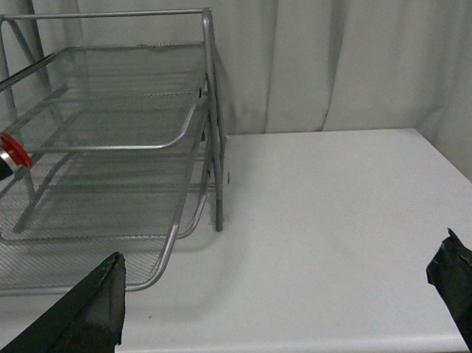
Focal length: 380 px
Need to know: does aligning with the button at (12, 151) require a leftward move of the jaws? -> Yes.
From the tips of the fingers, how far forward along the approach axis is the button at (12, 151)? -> Approximately 22.9 centimetres.
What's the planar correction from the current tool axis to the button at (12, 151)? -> Left by 21.2 centimetres and down by 8.8 centimetres.
